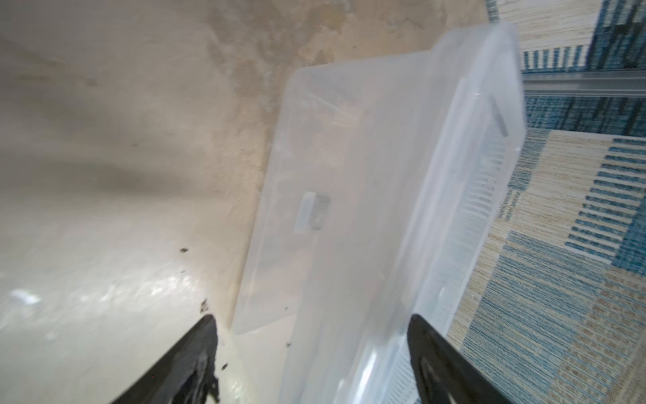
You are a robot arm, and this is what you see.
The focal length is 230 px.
What's the distance from my viewpoint to pixel <269, 158> in inches? Just the number. Answer: 5.9
Give the depth of pixel <257, 99> relative to the camera. I need it in inches. Just the number. Answer: 5.2
Pixel <211, 298> vs pixel <581, 45>: is the first one farther from the camera? Answer: nope
Camera-to-pixel <235, 118> range in inches? Just the number. Answer: 5.0
Tell me the distance between pixel <269, 158> and pixel <275, 138>. I need it in inches. Just the number. Answer: 0.5
Pixel <275, 138> — depth in inches? Just the number. Answer: 5.8
What's the distance to pixel <435, 347> from the camera position in inches? Just the number. Answer: 3.1
